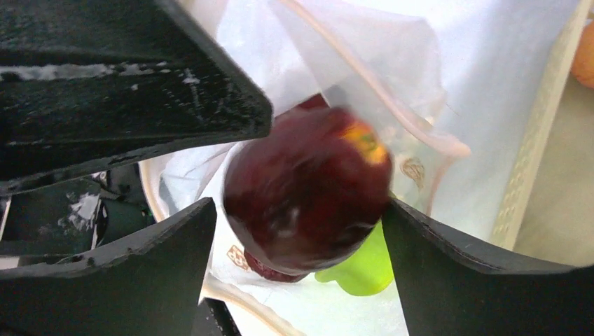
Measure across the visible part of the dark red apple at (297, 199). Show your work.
Actual size ≈ 7.7 cm
Opposite edges: (243, 246), (375, 134)
Size in pixels = sqrt((375 - 243)^2 + (246 - 134)^2) = 173 px
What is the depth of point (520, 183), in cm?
21.2
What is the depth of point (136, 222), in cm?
34.0
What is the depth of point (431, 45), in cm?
32.4
